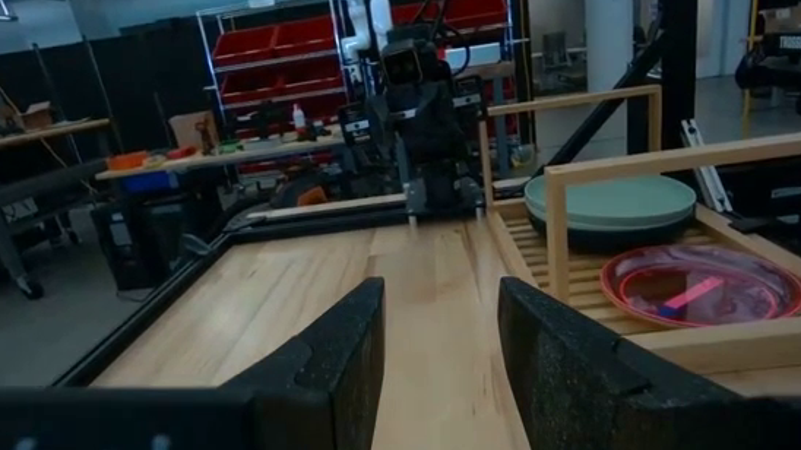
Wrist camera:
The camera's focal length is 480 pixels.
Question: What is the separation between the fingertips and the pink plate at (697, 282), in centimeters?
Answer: Straight-line range from the fingertips to the pink plate at (697, 282): 43.9cm.

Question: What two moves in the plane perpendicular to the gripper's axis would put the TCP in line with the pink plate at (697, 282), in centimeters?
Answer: The in-plane displacement from the gripper axis to the pink plate at (697, 282) amounts to 27.0cm right and 15.5cm down.

